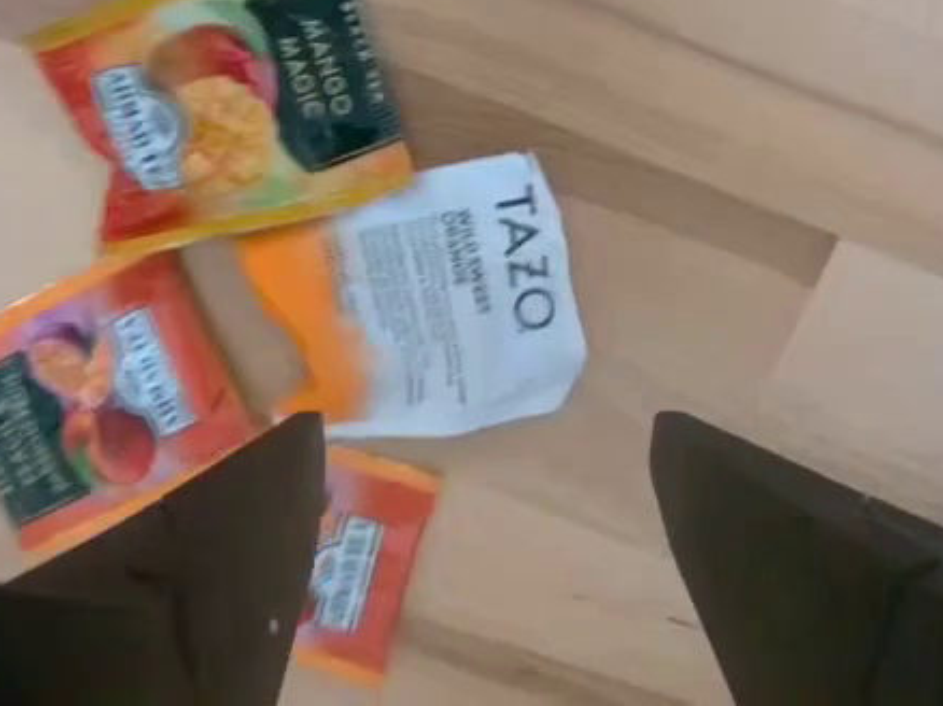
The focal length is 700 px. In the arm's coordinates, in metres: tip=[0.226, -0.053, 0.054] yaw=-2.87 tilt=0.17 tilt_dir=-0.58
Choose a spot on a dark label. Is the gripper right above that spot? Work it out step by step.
Dark label: at (22, 442)
Going straight down, the gripper lands at: (501, 339)
Offset right in the image ≈ -0.130 m
Offset up in the image ≈ -0.032 m
Image right, in the arm's axes = (cos(yaw), sin(yaw)) = (cos(-2.87), sin(-2.87)) = (-0.963, -0.268)
Image up, in the arm's axes = (-sin(yaw), cos(yaw)) = (0.268, -0.963)
Move = offset right × image right + offset up × image up = -0.130 × (-0.963, -0.268) + (-0.032) × (0.268, -0.963) = (0.117, 0.066) m
Target = tip + move = (0.226, -0.053) + (0.117, 0.066) = (0.343, 0.013) m
Length of the move = √(0.117² + 0.066²) = 0.134 m
Lined up (within 0.02 m)? 0.134 ≥ 0.02, so no
